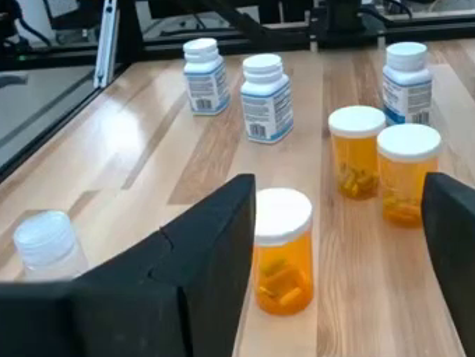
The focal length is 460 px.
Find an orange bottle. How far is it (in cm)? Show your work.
Pixel: (281, 251)
Edges: (283, 188), (283, 314)
Apparent span = 314 - 188 = 126 px
Physical span ≈ 7.6 cm
Depth = focal length × physical span / apparent span = 460 × 7.6 / 126 = 27.7 cm
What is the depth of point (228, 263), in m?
0.078
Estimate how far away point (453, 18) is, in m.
0.757
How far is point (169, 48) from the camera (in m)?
0.769
